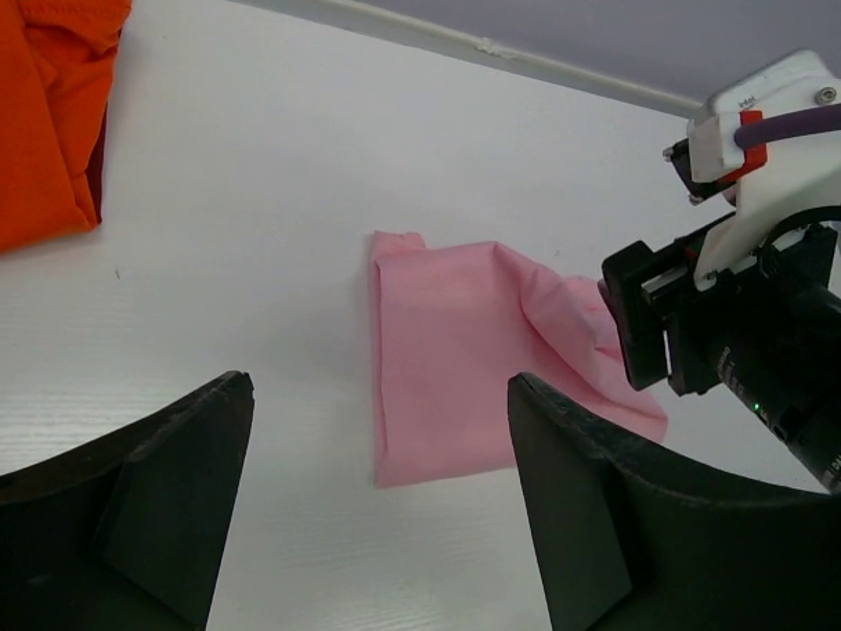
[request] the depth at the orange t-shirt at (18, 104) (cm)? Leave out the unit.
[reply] 30.8
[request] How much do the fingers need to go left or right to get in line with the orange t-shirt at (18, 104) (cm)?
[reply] left by 21.5
